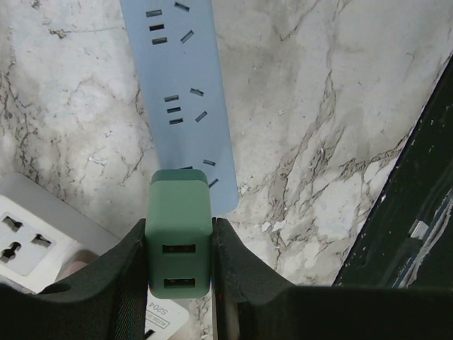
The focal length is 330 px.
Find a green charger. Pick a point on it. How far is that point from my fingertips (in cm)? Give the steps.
Where the fingertips would meet: pixel (182, 225), depth ~ 14.9 cm
Green charger: pixel (179, 229), depth ~ 12.1 cm
Ahead = object depth - fingertip depth = 12.1 - 14.9 = -2.8 cm
Right of the fingertips ~ 0.0 cm
Down from the fingertips ~ -0.2 cm
Straight-line distance = sqrt(ahead**2 + right**2 + down**2) = sqrt((-2.8)**2 + 0.0**2 + (-0.2)**2) = 2.8 cm
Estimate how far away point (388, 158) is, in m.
0.246
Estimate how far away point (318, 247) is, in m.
0.270
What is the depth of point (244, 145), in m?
0.224
